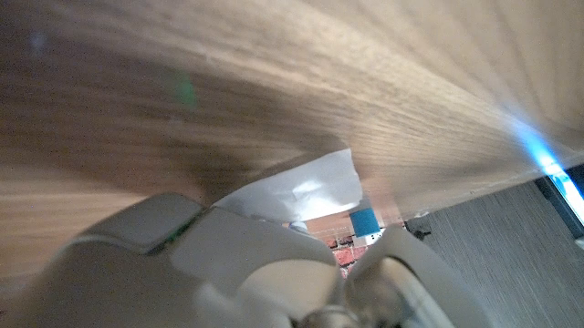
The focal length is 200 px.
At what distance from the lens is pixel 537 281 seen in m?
0.962
